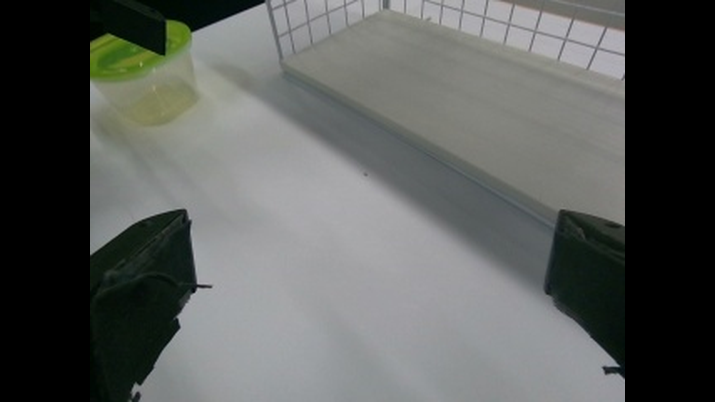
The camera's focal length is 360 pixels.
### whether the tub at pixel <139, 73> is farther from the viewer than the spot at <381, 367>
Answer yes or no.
yes

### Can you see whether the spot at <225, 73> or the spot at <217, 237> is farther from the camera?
the spot at <225, 73>

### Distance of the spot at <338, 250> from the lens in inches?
9.1 in

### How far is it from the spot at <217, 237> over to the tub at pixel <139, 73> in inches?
6.3 in

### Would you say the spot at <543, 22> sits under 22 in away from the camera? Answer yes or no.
yes

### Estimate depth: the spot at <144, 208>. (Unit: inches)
10.5 in

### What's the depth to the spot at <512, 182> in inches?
9.2 in

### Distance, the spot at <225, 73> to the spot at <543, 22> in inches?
13.6 in

